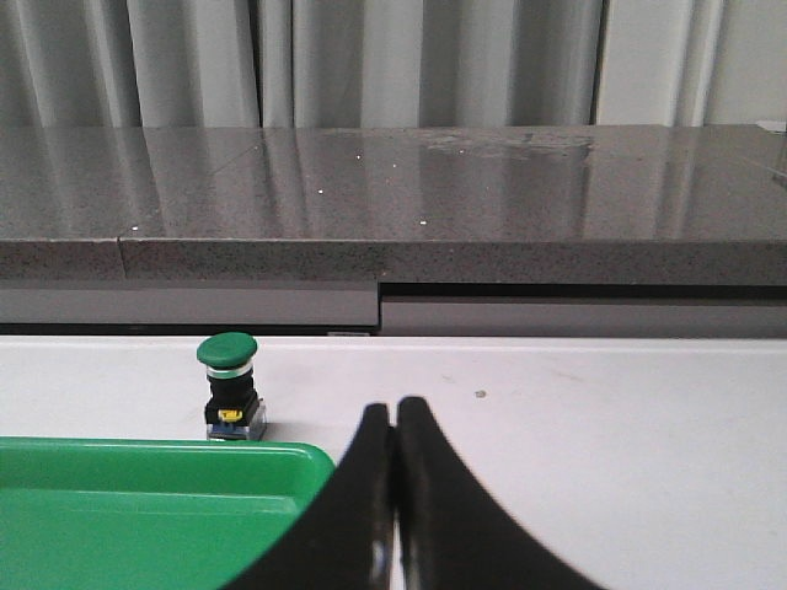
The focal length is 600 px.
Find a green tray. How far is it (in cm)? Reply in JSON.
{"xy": [149, 515], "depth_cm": 36.1}
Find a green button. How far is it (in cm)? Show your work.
Location: (230, 349)
Edges: (197, 353), (256, 347)
Size in pixels = sqrt((256 - 197)^2 + (353 - 347)^2) = 59 px
True size ≈ 3.7 cm
Depth = focal length * true size / size in pixels = 600 * 3.7 / 59 = 37.6 cm
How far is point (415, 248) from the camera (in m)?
0.518
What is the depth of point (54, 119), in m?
1.015
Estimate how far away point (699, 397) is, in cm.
46.7
